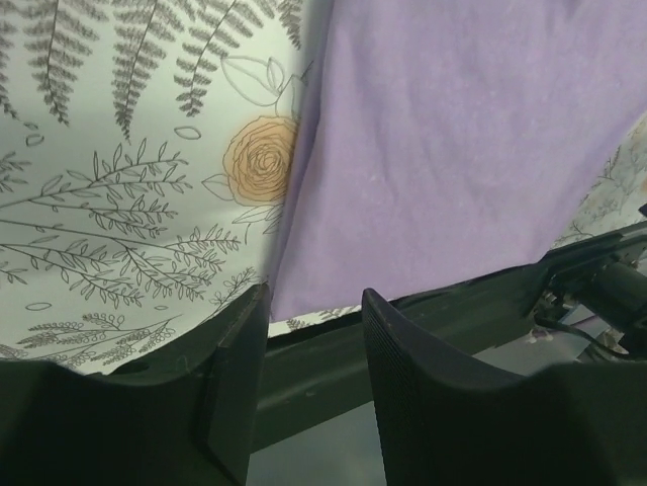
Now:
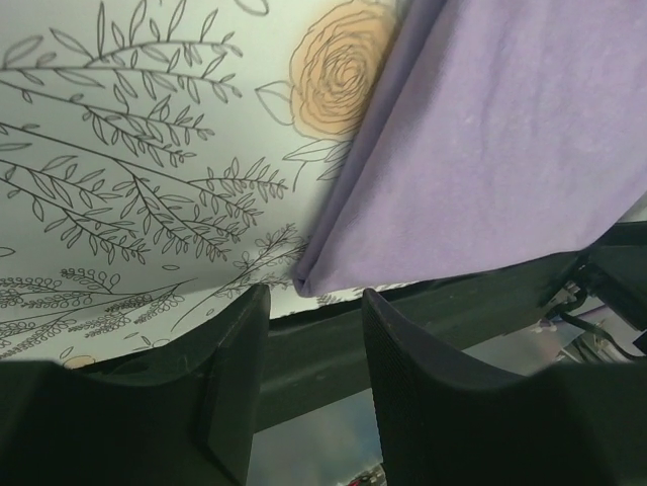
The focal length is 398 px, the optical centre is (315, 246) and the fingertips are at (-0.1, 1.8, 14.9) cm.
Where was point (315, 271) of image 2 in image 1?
[274, 301]
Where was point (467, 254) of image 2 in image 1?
[409, 277]
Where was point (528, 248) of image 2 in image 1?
[471, 267]
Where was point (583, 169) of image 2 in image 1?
[497, 198]
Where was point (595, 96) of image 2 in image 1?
[480, 145]
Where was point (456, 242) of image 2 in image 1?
[395, 268]
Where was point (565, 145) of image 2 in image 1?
[470, 183]
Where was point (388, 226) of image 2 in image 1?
[326, 262]
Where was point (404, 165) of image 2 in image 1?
[319, 218]
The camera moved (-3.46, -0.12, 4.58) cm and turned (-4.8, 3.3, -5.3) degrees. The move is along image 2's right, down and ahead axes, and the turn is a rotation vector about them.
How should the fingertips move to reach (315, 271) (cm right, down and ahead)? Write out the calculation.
In image 1: (274, 301)
Lens distortion: small
Without the rotation = (274, 301) rotated by (4.8, -3.3, 5.3) degrees = (248, 263)
Shift in x = 248 - 315 = -67 px
Pixels from centre = 248 - 315 = -67 px
Depth = (focal length · move right - pixels from centre · move ahead) / shift = (398 · (-3.46) - (-67) · 4.58) / (-67) = (-1377.08 - (-306.86)) / (-67) = -1070.22 / (-67) = 16.0 cm
Right of the camera = (x - centre x) · depth / focal length = (315 - 315) · 16.0 / 398 = 0.0 cm
Down from the camera = (y - centre y) · depth / focal length = (271 - 246) · 16.0 / 398 = 1.0 cm
Offset = (right, down, depth) - fingertips = (0.0, 1.0, 16.0) - (-0.1, 1.8, 14.9) = (0.1, -0.8, 1.1) cm
Would the fingertips close on that exact spot? maybe
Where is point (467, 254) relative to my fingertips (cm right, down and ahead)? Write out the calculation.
In image 1: (409, 277)
Lens distortion: small
Without the rotation = (409, 277) rotated by (4.8, -3.3, 5.3) degrees = (383, 251)
Shift in x = 383 - 467 = -84 px
Pixels from centre = 383 - 315 = 68 px
Depth = (focal length · move right - pixels from centre · move ahead) / shift = (398 · (-3.46) - 68 · 4.58) / (-84) = (-1377.08 - 311.44) / (-84) = -1688.52 / (-84) = 20.1 cm
Right of the camera = (x - centre x) · depth / focal length = (467 - 315) · 20.1 / 398 = 7.7 cm
Down from the camera = (y - centre y) · depth / focal length = (254 - 246) · 20.1 / 398 = 0.4 cm
Offset = (right, down, depth) - fingertips = (7.7, 0.4, 20.1) - (-0.1, 1.8, 14.9) = (7.8, -1.4, 5.2) cm
Would the fingertips close on that exact spot? no
